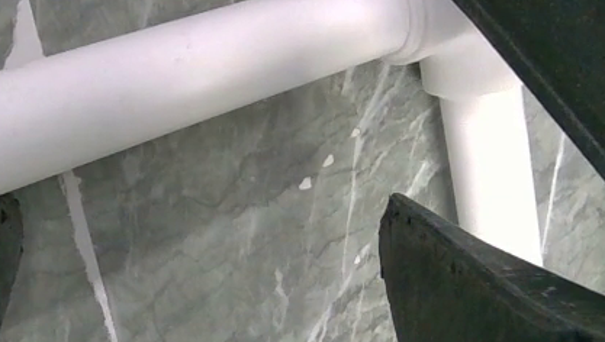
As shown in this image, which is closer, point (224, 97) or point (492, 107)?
point (224, 97)

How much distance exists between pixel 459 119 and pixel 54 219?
0.128 m

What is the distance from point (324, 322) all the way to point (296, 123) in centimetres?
6.7

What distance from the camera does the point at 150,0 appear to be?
15.6cm

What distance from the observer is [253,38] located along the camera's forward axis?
0.143 metres

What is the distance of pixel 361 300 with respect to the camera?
0.219 metres

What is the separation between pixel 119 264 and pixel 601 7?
125 mm

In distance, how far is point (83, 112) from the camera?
12.4cm

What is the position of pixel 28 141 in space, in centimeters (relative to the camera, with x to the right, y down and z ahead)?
(-5.5, -0.6, 11.9)

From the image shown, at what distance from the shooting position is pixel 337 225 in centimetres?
20.7

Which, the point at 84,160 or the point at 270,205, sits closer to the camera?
the point at 84,160

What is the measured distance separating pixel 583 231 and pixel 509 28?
18.9cm

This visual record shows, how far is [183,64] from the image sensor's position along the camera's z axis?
0.134m

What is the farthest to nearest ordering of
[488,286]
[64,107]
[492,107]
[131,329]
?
1. [492,107]
2. [131,329]
3. [64,107]
4. [488,286]

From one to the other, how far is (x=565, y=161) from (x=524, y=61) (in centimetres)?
15.9

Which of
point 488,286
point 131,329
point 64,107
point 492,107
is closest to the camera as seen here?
point 488,286

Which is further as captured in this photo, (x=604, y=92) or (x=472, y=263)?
(x=604, y=92)

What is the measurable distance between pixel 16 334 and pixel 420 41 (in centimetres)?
12.9

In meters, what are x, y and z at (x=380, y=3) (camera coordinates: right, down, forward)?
(0.019, -0.043, 0.160)

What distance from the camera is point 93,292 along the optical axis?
16.2cm

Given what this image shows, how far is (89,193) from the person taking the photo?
156mm

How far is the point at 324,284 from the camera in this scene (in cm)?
20.8

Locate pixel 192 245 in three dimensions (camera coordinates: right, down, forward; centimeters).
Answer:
(-3.2, 2.1, 17.7)
